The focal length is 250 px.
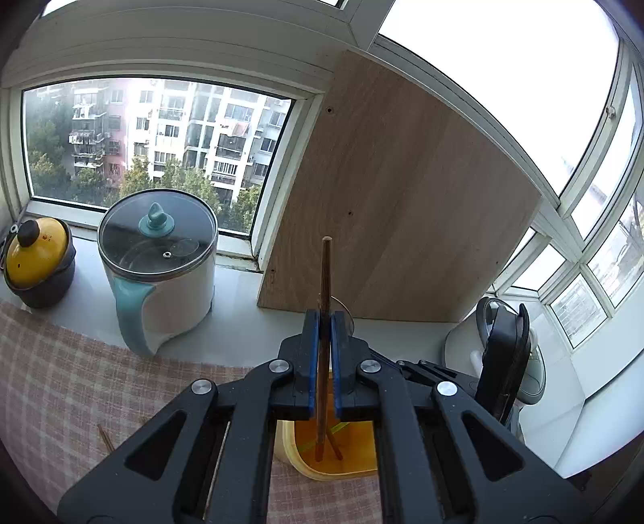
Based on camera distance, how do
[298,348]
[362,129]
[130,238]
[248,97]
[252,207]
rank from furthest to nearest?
[252,207], [248,97], [362,129], [130,238], [298,348]

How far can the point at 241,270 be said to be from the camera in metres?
0.462

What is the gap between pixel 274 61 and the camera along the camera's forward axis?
0.227 meters

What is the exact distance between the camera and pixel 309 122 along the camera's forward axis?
11.28 inches

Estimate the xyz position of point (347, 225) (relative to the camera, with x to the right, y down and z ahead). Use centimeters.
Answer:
(3.4, -4.2, 35.5)

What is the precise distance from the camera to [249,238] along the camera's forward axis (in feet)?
1.599

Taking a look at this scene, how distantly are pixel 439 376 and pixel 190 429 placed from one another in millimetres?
208

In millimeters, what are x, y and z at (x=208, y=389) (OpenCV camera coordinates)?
(-36, 42, 63)

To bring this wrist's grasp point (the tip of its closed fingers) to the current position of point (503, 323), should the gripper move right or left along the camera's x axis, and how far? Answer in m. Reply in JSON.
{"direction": "right", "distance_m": 0.104}

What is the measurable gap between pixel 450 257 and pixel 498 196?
15.7 centimetres

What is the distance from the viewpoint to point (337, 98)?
9.82 inches

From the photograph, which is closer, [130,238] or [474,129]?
[130,238]

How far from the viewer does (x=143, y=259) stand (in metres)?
0.217

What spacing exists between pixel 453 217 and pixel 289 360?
39.9cm

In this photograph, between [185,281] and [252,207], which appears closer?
[185,281]

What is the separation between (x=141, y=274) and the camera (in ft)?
0.669

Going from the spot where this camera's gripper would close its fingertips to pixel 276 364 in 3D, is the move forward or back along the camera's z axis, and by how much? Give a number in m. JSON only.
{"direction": "back", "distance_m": 0.053}

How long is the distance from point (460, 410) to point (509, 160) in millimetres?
465

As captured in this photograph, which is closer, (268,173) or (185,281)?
(185,281)

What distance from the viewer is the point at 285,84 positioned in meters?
0.263

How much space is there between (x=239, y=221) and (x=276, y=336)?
0.231 meters

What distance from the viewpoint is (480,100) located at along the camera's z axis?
34.8 cm

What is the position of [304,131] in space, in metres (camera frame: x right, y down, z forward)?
(-0.024, -0.164, 0.301)

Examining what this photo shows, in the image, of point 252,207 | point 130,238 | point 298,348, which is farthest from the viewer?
point 252,207

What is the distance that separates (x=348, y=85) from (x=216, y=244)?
0.251 metres

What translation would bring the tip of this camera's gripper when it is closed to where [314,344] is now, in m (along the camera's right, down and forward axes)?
(-0.003, -0.001, -0.041)

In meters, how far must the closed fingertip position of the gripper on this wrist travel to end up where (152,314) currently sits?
0.223
